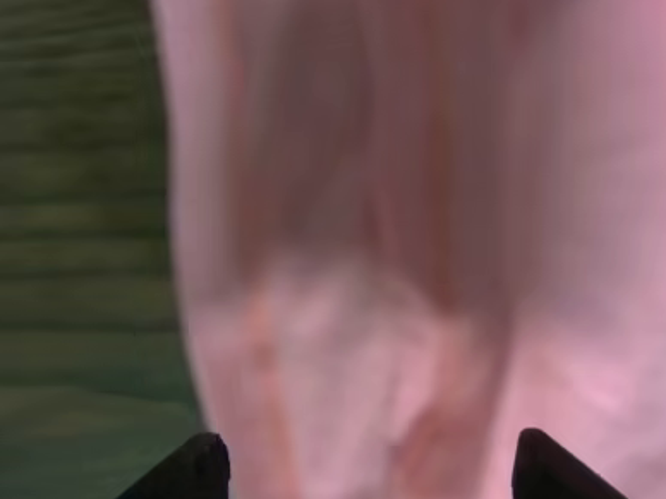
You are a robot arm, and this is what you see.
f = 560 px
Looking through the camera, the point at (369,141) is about 130mm away.
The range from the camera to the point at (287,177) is 133mm.
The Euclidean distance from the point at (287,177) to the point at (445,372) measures 60mm.
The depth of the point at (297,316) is 136mm.
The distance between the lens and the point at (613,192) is 124mm.
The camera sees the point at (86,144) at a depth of 140mm.
